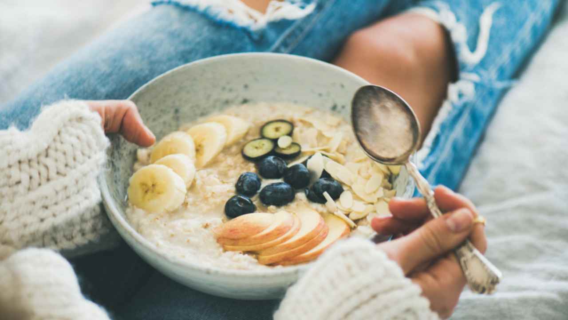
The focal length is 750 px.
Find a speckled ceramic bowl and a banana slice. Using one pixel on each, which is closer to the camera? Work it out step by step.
Speckled ceramic bowl: pixel (209, 98), depth ~ 56.0 cm
Banana slice: pixel (156, 189), depth ~ 47.7 cm
Compare the depths: 47.7 < 56.0
Closer: banana slice
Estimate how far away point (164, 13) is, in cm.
62.3
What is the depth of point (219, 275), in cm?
41.1
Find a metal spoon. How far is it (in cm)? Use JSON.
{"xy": [397, 147], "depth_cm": 47.2}
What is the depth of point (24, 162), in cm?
43.3
